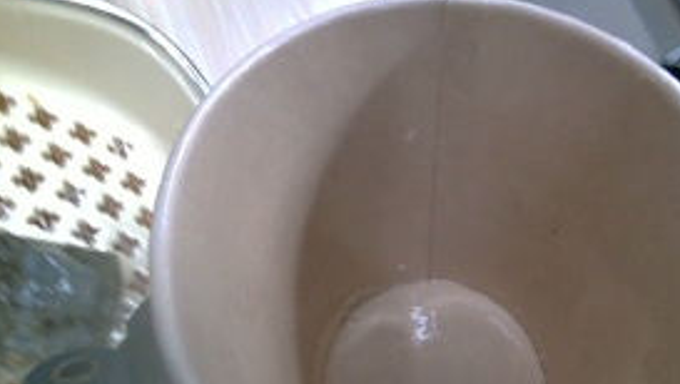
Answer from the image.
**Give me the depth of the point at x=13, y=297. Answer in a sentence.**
Seen from the camera, the point at x=13, y=297 lies at a depth of 13.5 cm.

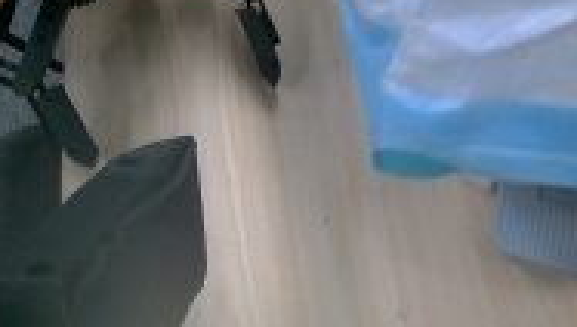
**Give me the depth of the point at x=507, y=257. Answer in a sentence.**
Seen from the camera, the point at x=507, y=257 lies at a depth of 29.6 cm.

